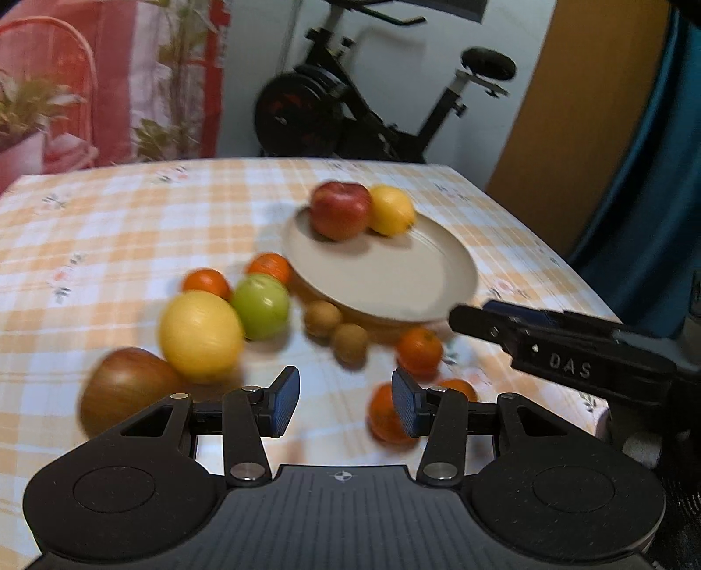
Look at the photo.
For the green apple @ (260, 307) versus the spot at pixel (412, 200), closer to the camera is the green apple @ (260, 307).
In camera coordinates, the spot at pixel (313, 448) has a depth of 186 millimetres.
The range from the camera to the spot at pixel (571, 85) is 531 millimetres.
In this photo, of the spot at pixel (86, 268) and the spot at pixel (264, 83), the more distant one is the spot at pixel (264, 83).
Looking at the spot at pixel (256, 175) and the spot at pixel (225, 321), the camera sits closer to the spot at pixel (225, 321).
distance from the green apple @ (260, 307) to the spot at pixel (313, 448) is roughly 97 millimetres
